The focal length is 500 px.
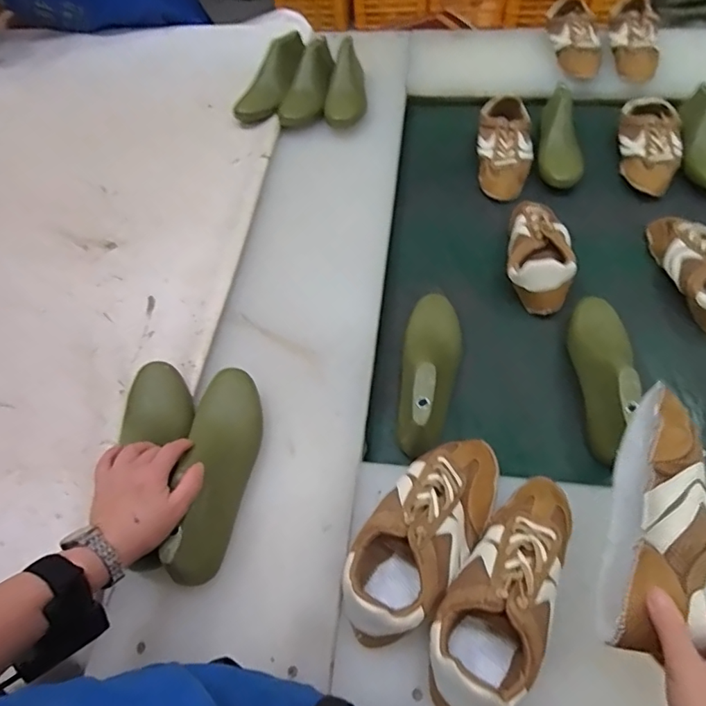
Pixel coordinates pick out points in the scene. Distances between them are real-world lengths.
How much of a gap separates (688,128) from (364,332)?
74.2cm

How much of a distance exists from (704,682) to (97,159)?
1.020m

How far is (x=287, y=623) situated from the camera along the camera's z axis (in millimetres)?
507

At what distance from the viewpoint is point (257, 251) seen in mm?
793

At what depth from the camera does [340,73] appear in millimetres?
1003

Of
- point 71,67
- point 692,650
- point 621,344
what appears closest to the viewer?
point 692,650

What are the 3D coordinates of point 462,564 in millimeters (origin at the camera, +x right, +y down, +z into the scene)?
(108, 209, 493)

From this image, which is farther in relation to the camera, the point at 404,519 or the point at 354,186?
the point at 354,186

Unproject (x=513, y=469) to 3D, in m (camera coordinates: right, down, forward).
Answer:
(0.199, 0.144, 0.619)

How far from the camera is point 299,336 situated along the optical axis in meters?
0.723

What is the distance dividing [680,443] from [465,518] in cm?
21.5

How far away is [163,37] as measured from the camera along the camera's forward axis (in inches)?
46.49

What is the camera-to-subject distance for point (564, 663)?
43.5cm

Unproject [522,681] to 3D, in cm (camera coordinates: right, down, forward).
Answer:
(14.2, 27.4, 41.7)

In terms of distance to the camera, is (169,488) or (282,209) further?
(282,209)

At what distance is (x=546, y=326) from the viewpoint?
0.744m

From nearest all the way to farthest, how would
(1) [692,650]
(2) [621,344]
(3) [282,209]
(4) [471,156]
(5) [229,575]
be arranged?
(1) [692,650] < (5) [229,575] < (2) [621,344] < (3) [282,209] < (4) [471,156]

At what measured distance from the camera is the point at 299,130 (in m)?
1.008

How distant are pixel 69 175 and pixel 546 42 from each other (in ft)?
3.259

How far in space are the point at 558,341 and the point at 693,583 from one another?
404 millimetres

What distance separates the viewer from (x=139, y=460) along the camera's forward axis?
498mm

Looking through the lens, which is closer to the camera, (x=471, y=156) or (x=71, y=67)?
(x=471, y=156)

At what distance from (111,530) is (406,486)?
0.927 feet
